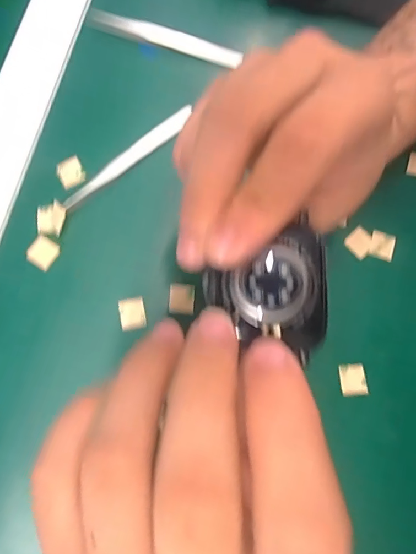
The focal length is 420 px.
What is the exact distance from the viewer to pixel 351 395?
0.841 ft

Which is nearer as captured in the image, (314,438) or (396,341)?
(314,438)

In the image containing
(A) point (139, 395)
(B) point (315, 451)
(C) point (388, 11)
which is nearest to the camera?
(B) point (315, 451)

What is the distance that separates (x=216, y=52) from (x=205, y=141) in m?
0.210

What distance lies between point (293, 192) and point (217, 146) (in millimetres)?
27

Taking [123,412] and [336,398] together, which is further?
[336,398]

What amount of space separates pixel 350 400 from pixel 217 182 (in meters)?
0.185

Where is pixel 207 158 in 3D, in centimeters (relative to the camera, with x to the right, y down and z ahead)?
(0.0, -3.6, 12.6)

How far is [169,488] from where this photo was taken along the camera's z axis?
86 mm

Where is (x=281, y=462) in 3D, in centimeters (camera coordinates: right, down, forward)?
(1.5, 3.8, 8.8)

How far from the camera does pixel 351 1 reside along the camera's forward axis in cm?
31.6

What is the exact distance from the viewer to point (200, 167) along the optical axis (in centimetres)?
12.8

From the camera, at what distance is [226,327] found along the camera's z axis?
11.7 cm

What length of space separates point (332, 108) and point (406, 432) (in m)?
0.207

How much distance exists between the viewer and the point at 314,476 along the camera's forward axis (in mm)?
86

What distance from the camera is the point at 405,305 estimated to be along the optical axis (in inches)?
10.71

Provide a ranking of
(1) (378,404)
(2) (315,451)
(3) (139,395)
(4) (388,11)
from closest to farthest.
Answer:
(2) (315,451)
(3) (139,395)
(1) (378,404)
(4) (388,11)

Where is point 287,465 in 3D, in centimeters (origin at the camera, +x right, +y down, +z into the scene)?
(1.6, 3.9, 8.7)

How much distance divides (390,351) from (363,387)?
1.13 inches

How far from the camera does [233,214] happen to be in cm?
12.3

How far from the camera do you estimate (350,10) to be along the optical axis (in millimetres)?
316

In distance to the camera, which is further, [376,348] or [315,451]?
[376,348]

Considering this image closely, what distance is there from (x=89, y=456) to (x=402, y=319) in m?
0.228
